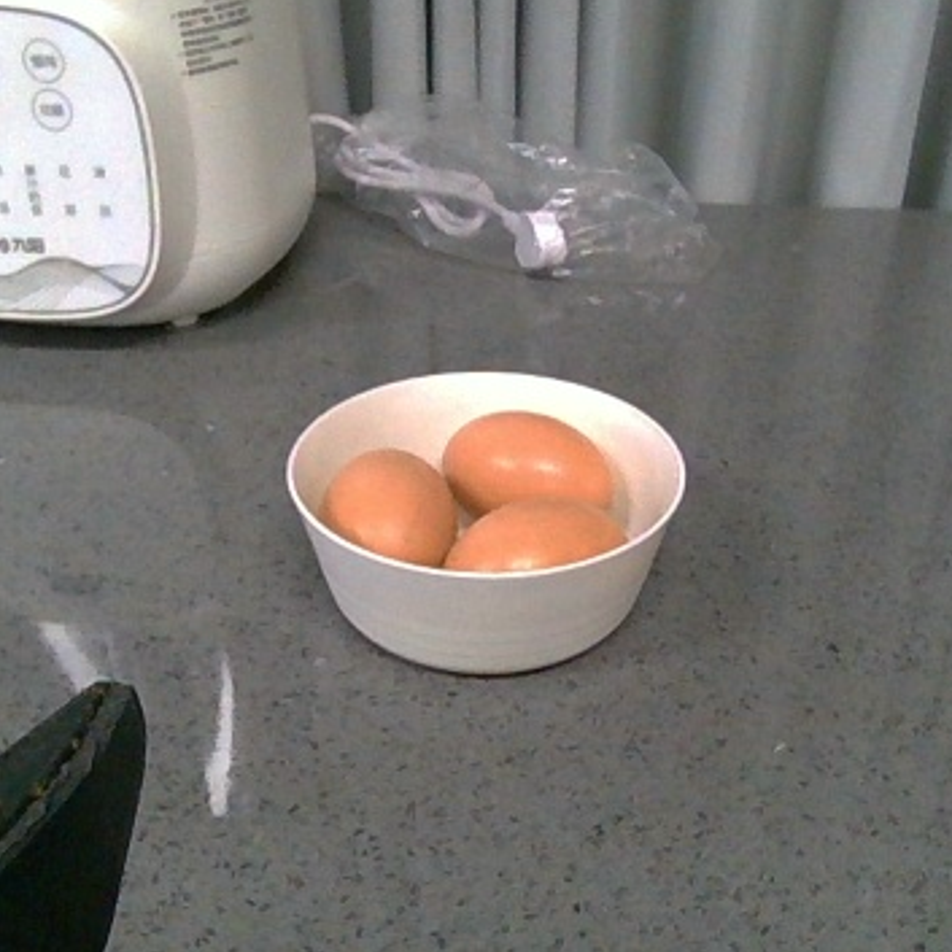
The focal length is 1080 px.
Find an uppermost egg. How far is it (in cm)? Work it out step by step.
Location: (508, 457)
Edges: (443, 464), (604, 457)
Span in pixels = √((604 - 443)² + (464 - 457)²) = 161 px
Actual span ≈ 5.3 cm
Depth = focal length × actual span / span in pixels = 1080 × 5.3 / 161 = 35.6 cm
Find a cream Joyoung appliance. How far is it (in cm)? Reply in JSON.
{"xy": [52, 55], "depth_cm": 42.7}
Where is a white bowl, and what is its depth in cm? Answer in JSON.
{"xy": [459, 621], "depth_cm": 29.2}
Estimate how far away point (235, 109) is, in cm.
47.9
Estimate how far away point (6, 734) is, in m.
0.292
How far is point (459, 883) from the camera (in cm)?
25.2
